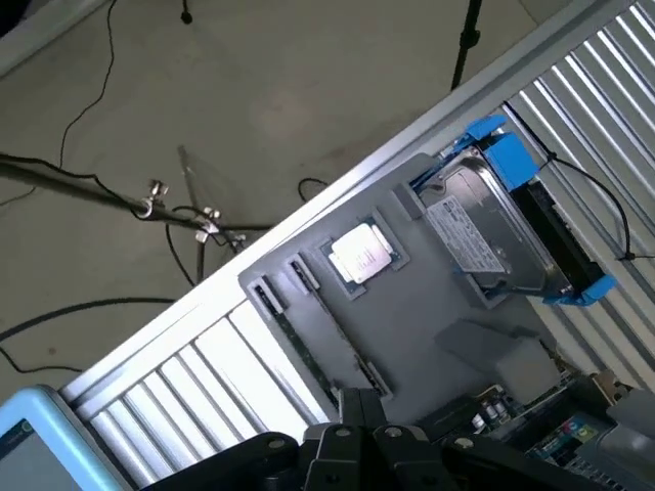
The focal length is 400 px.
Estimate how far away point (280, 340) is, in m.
0.36
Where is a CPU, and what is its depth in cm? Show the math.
Position in the image: (358, 255)
Endpoints: (336, 271), (384, 237)
Span in the image = sqrt((384 - 336)^2 + (271 - 237)^2) = 59 px
True span: about 5.1 cm
Depth = focal length * true span / span in the image = 400 * 5.1 / 59 = 34.6 cm
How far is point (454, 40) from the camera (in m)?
1.26
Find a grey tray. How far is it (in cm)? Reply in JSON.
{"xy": [430, 308], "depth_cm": 35.9}
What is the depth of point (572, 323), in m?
0.37
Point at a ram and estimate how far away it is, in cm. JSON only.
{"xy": [305, 355], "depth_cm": 34.3}
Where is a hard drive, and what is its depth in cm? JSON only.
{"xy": [496, 226], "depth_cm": 23.7}
